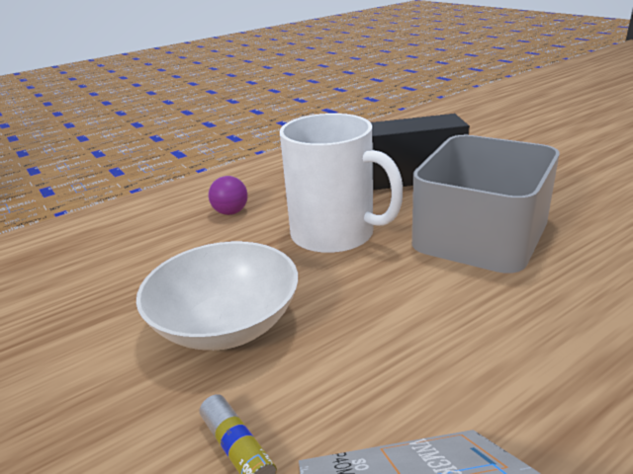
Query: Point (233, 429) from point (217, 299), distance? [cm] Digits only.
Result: 15
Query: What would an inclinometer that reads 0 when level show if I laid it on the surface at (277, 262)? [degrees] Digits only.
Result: 68
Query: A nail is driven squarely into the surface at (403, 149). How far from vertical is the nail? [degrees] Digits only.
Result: 90
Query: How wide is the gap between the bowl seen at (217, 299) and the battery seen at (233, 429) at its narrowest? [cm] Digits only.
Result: 4
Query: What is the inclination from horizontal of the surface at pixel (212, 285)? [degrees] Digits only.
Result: 42
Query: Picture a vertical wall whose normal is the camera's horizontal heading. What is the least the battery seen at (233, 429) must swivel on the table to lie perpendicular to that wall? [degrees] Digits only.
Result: 33
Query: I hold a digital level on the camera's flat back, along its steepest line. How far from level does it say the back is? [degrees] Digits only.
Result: 59
